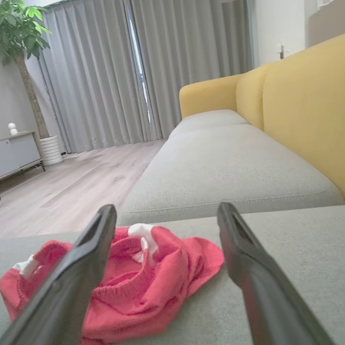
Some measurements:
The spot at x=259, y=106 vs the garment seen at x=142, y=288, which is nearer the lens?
garment seen at x=142, y=288
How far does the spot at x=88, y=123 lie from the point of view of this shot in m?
3.88
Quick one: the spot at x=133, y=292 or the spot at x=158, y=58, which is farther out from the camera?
spot at x=158, y=58
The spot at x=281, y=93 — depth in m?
1.13
